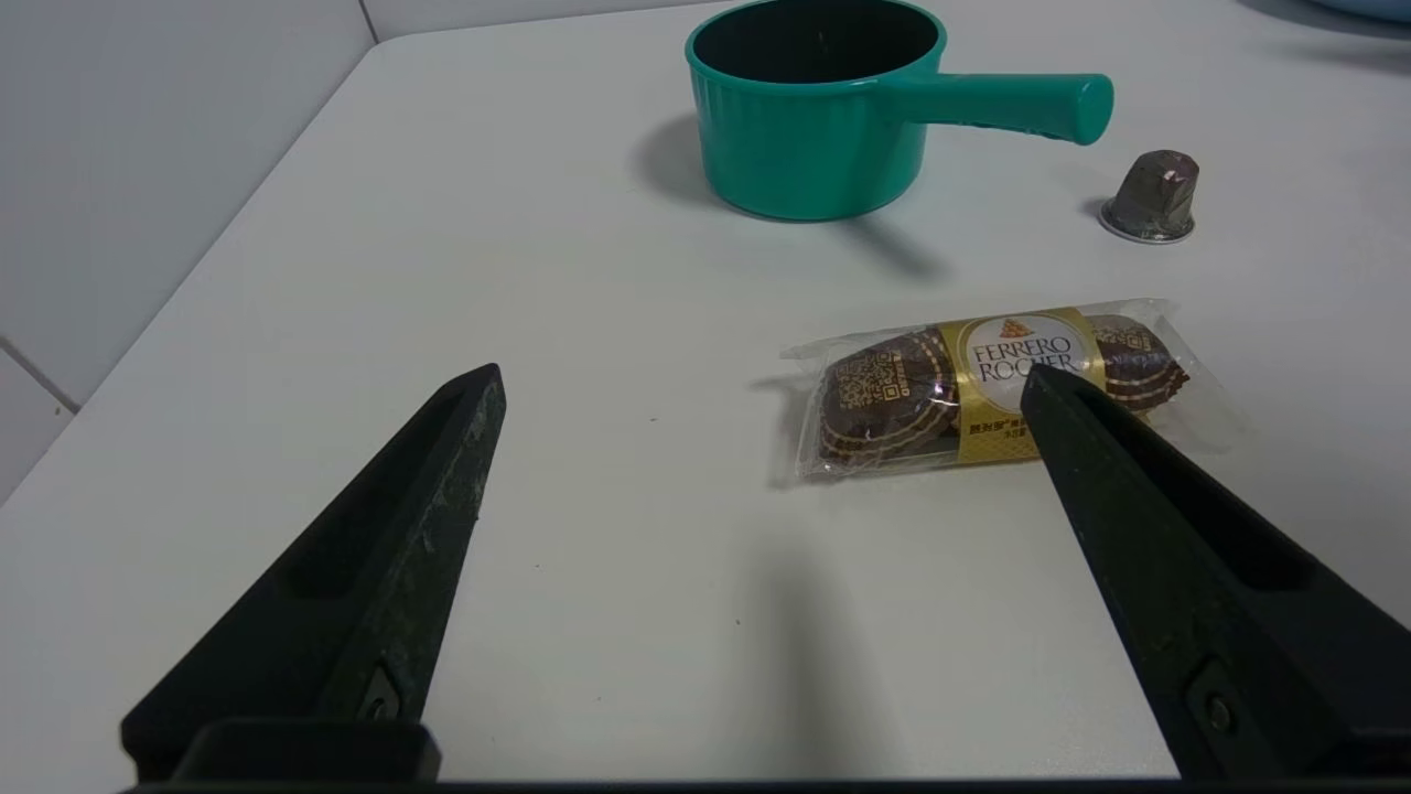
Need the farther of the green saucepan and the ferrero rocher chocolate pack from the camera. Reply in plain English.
The green saucepan.
